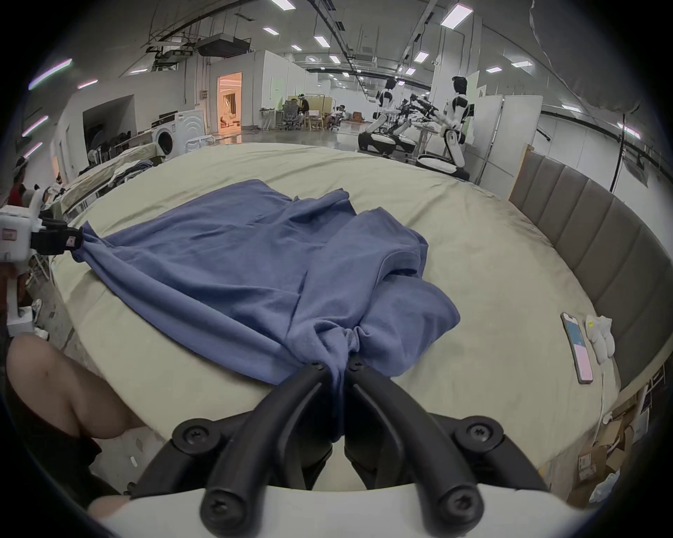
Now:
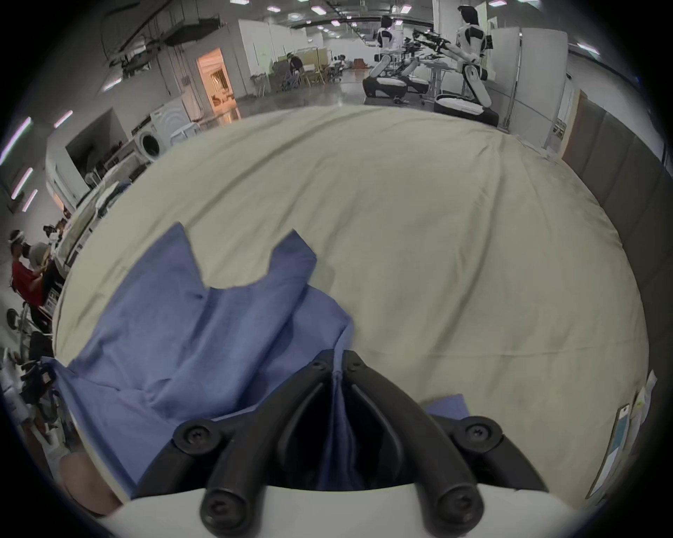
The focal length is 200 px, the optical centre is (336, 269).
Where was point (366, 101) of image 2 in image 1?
[358, 152]
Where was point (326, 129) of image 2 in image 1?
[342, 161]
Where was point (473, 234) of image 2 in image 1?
[419, 207]
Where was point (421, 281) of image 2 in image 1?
[395, 213]
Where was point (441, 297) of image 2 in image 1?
[403, 218]
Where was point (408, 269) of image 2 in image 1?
[389, 209]
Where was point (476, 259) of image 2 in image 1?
[419, 213]
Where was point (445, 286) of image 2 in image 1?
[405, 216]
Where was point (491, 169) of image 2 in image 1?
[438, 192]
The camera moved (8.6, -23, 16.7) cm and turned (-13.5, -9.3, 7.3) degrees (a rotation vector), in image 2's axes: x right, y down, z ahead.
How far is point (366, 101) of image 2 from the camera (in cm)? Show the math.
Match in image 1: (358, 152)
Lens distortion: too large to triangulate
Depth ≈ 243.7 cm
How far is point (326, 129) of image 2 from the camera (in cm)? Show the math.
Match in image 1: (342, 161)
Lens distortion: too large to triangulate
Depth ≈ 39.0 cm
